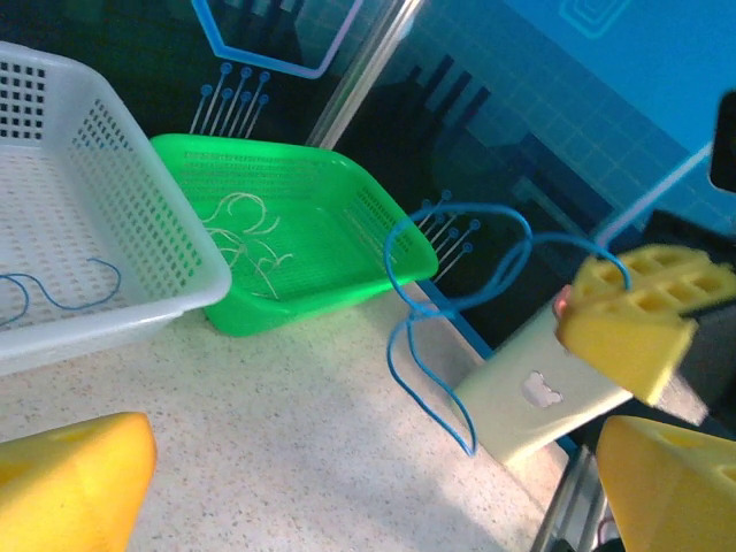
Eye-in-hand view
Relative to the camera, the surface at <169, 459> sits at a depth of 14.5 inches.
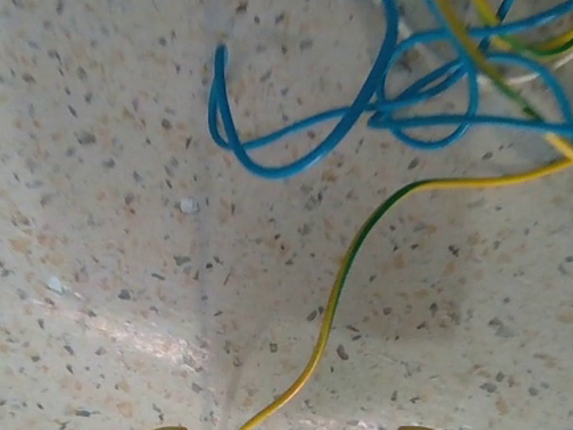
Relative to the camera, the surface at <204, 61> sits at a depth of 4.9 inches.
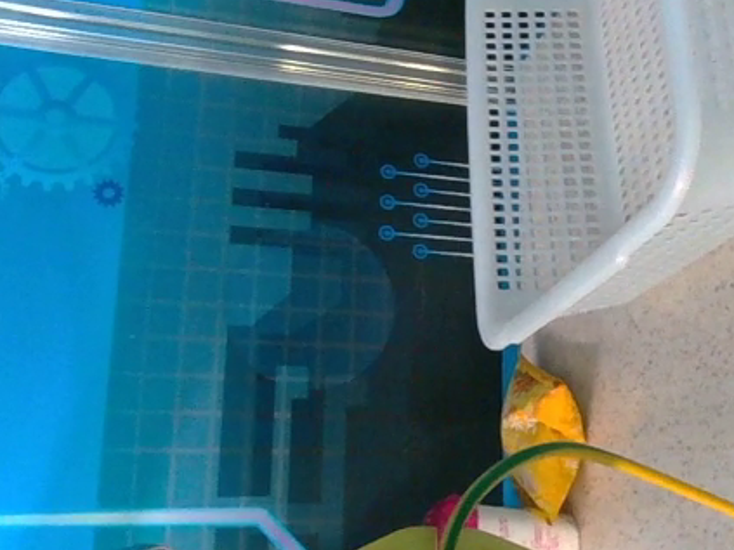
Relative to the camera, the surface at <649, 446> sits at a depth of 17.0 inches.
